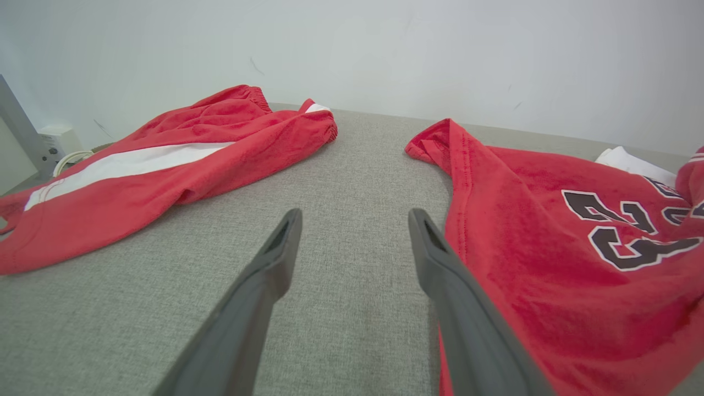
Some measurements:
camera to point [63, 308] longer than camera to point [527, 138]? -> no
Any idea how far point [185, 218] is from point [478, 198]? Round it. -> roughly 22 centimetres
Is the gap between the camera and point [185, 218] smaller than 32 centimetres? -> yes
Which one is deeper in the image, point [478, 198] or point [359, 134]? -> point [359, 134]
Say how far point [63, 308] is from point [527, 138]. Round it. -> roughly 50 centimetres
